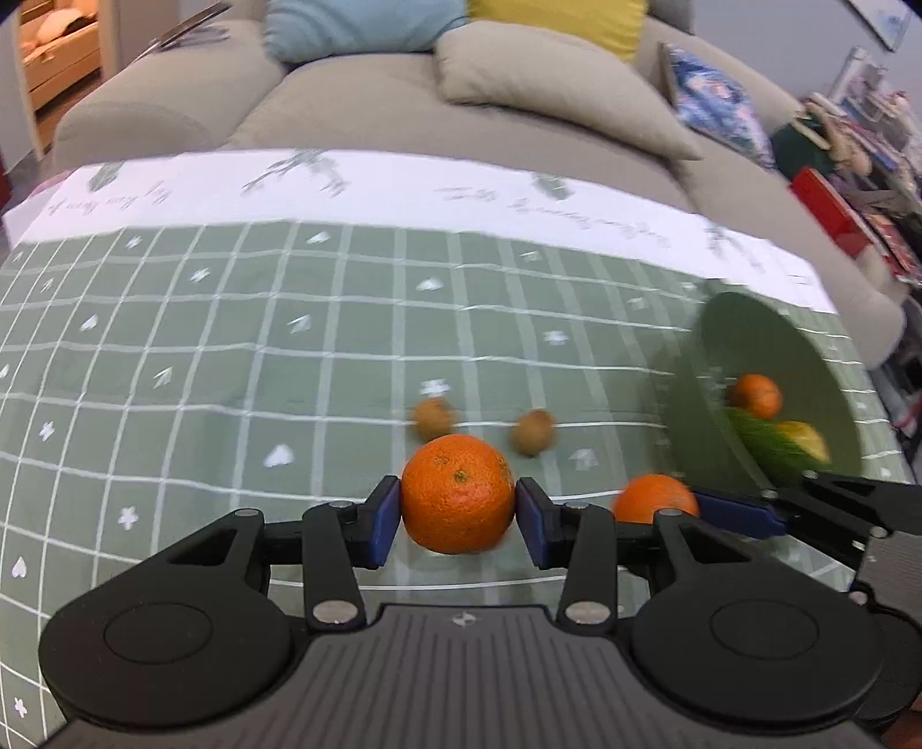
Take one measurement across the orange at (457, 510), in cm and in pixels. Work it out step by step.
True size ≈ 4.2 cm
Edge pixels: (457, 434), (457, 553)
Size in the image = 553 − 434 = 119 px
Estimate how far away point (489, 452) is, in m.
0.148
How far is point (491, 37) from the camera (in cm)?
57.1
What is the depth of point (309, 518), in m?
0.095
